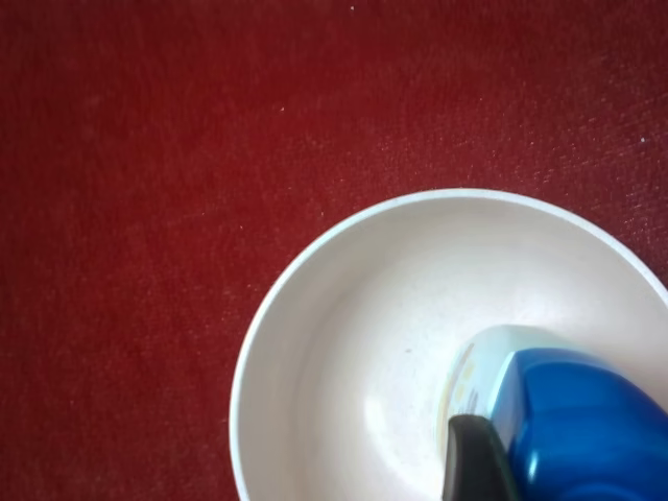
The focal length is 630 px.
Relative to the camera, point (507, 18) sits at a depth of twenty-six centimetres.
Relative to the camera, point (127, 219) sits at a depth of twenty-eight centimetres.
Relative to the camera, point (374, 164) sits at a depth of twenty-seven centimetres.
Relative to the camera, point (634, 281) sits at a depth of nineteen centimetres.
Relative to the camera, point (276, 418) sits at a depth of twenty-one centimetres.
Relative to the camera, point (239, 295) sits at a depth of twenty-seven centimetres.
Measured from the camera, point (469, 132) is twenty-six centimetres away.
